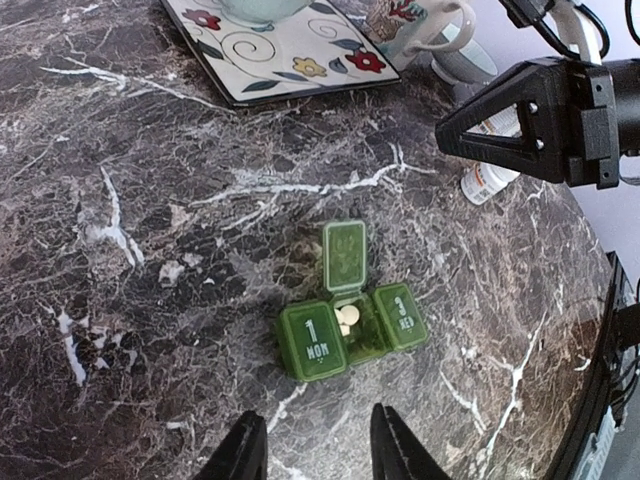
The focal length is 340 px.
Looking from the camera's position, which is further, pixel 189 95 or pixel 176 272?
pixel 189 95

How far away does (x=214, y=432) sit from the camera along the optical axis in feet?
0.502

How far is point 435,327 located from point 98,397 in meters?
0.222

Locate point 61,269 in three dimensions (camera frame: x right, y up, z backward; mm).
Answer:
(-136, -15, -152)

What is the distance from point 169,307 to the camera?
171mm

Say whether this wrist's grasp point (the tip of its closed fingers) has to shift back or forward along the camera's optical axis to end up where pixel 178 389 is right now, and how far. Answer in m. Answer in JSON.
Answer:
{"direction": "forward", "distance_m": 0.063}

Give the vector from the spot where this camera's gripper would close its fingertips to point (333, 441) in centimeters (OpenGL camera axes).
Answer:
(1.0, -6.1, -8.2)

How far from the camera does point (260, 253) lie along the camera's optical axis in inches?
8.12

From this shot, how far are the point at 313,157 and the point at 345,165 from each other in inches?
1.08

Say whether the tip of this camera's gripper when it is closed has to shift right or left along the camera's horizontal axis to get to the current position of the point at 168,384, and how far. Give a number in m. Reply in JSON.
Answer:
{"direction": "left", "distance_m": 0.075}

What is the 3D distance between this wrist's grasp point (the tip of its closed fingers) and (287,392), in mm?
91

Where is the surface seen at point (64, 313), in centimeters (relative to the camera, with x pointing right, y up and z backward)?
(-12.9, -3.8, -14.5)

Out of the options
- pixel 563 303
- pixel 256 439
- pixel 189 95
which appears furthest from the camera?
pixel 563 303

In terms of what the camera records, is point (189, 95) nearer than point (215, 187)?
No

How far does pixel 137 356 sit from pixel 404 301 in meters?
0.155

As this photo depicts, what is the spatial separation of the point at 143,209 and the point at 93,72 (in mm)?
134

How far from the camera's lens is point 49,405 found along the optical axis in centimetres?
12.3

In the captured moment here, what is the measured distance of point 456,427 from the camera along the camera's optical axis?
0.209 meters

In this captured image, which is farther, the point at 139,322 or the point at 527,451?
the point at 527,451

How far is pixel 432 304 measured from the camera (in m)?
0.244

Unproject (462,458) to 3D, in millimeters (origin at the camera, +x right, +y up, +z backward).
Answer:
(111, -159, -200)

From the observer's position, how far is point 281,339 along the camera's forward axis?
17.4 cm

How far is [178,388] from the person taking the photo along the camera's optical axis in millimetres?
156

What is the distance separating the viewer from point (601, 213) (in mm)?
504

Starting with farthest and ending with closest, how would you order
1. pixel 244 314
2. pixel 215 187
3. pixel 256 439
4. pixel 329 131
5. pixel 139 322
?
pixel 329 131 → pixel 215 187 → pixel 244 314 → pixel 139 322 → pixel 256 439

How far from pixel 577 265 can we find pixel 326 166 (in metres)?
0.400

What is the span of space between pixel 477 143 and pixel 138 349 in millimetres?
225
